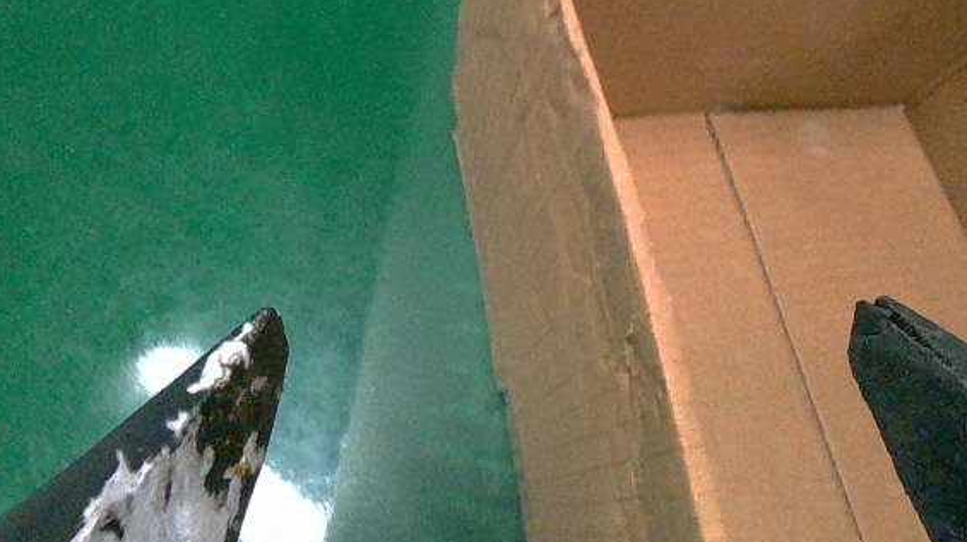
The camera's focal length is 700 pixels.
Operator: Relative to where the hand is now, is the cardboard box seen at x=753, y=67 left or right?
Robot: Hmm, right.
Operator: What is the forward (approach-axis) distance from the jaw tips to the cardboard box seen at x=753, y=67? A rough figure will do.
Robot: The cardboard box seen at x=753, y=67 is 28 cm ahead.
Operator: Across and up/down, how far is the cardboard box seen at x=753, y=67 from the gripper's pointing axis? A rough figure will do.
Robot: The gripper should go 12 cm to the right and 7 cm down.
